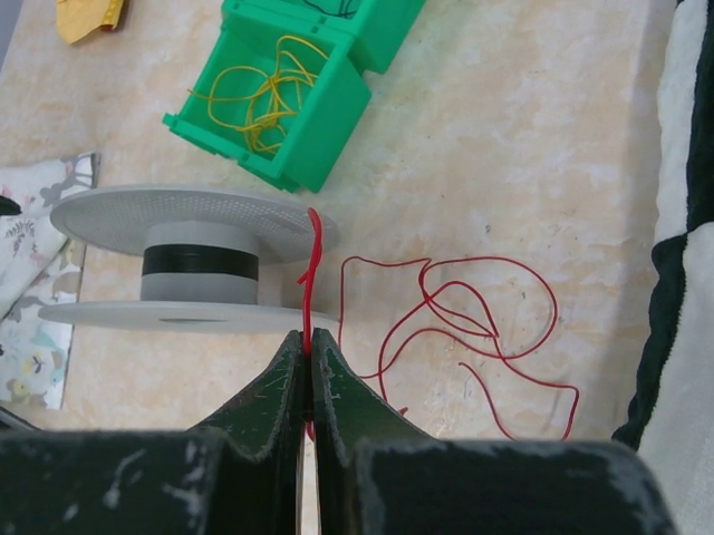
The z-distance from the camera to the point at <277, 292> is 0.430 metres.
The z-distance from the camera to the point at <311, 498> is 0.088 metres.
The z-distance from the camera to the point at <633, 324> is 0.328 metres.
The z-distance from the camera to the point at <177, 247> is 0.302 metres.
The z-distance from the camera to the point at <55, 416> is 0.503 metres.
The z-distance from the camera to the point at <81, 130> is 0.573 metres.
